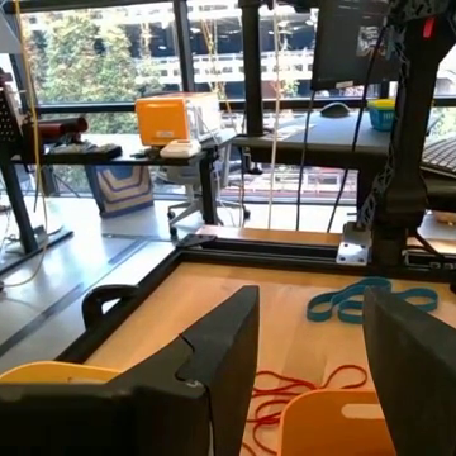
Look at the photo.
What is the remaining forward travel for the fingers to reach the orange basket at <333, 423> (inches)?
approximately 6.5 inches
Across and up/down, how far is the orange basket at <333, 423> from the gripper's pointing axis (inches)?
1.4 inches right / 8.1 inches down
